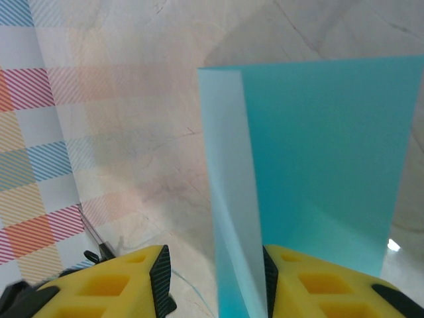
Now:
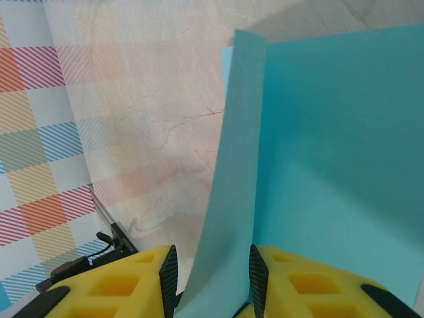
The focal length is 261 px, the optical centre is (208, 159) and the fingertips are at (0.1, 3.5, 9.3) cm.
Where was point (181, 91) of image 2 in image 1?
[164, 112]
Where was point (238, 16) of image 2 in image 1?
[212, 43]
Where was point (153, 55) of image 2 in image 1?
[137, 78]
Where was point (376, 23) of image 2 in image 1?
[328, 54]
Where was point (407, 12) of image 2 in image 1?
[351, 46]
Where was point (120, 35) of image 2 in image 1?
[107, 58]
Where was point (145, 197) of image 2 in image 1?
[132, 215]
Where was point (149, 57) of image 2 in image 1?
[133, 80]
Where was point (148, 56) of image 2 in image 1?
[133, 78]
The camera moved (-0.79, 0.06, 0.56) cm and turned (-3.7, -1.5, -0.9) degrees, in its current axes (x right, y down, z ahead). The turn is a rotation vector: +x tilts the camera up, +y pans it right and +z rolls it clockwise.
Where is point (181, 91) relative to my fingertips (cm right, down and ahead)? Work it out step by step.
Same point in image 1: (164, 112)
Lens distortion: small
With the camera's turn undone = (164, 112) rotated by (3.7, 1.5, 0.9) degrees = (171, 94)
Shift in x = 171 - 181 = -10 px
Pixels from centre = 171 - 208 = -37 px
Depth = (focal length * move right - pixels from centre * move ahead) / shift = (261 * (-0.79) - (-37) * 0.56) / (-10) = (-206.19 - (-20.72)) / (-10) = -185.47 / (-10) = 18.5 cm
Right of the camera = (x - centre x) * depth / focal length = (181 - 208) * 18.5 / 261 = -1.9 cm
Down from the camera = (y - centre y) * depth / focal length = (91 - 159) * 18.5 / 261 = -4.8 cm
Offset = (right, down, depth) - fingertips = (-1.9, -4.8, 18.5) - (0.1, 3.5, 9.3) = (-2.0, -8.3, 9.2) cm
Between the fingers? no
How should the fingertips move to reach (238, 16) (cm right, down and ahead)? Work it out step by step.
Same point in image 1: (212, 43)
Lens distortion: small
With the camera's turn undone = (212, 43) rotated by (3.7, 1.5, 0.9) degrees = (221, 22)
Shift in x = 221 - 238 = -17 px
Pixels from centre = 221 - 208 = 13 px
Depth = (focal length * move right - pixels from centre * move ahead) / shift = (261 * (-0.79) - 13 * 0.56) / (-17) = (-206.19 - 7.28) / (-17) = -213.47 / (-17) = 12.6 cm
Right of the camera = (x - centre x) * depth / focal length = (238 - 208) * 12.6 / 261 = 1.4 cm
Down from the camera = (y - centre y) * depth / focal length = (16 - 159) * 12.6 / 261 = -6.9 cm
Offset = (right, down, depth) - fingertips = (1.4, -6.9, 12.6) - (0.1, 3.5, 9.3) = (1.3, -10.4, 3.3) cm
Between the fingers? no
